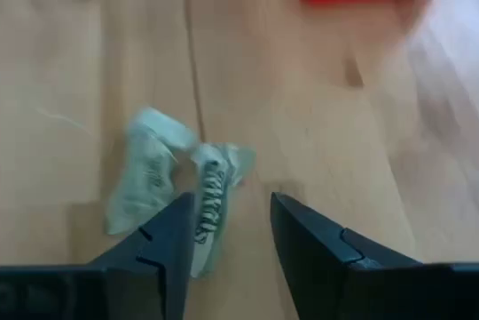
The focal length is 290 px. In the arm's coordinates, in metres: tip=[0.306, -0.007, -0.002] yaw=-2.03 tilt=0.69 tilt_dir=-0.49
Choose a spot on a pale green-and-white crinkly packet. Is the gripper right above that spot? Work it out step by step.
Pale green-and-white crinkly packet: at (144, 176)
Where the gripper would land: (236, 213)
Offset right in the image: about -0.039 m
Offset up in the image: about 0.013 m
Image right, in the arm's axes = (cos(yaw), sin(yaw)) = (cos(-2.03), sin(-2.03)) = (-0.443, -0.896)
Image up, in the arm's axes = (-sin(yaw), cos(yaw)) = (0.896, -0.443)
Move = offset right * image right + offset up * image up = -0.039 * (-0.443, -0.896) + 0.013 * (0.896, -0.443) = (0.029, 0.029) m
Goal = tip + move = (0.306, -0.007) + (0.029, 0.029) = (0.335, 0.022) m
Length of the move = sqrt(0.029^2 + 0.029^2) = 0.041 m
Lined up (within 0.02 m)? 0.041 >= 0.02, so no
